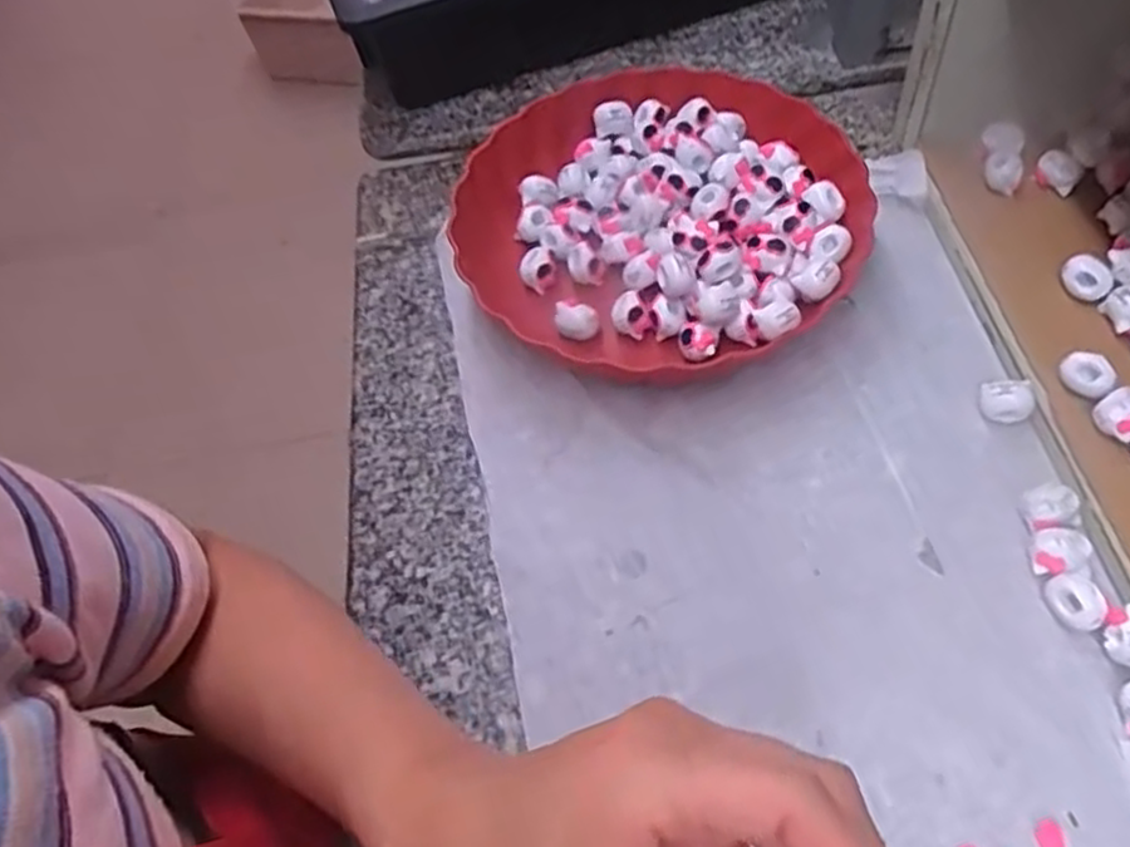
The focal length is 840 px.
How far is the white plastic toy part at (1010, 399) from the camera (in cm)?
43.7
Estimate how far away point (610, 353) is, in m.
0.50
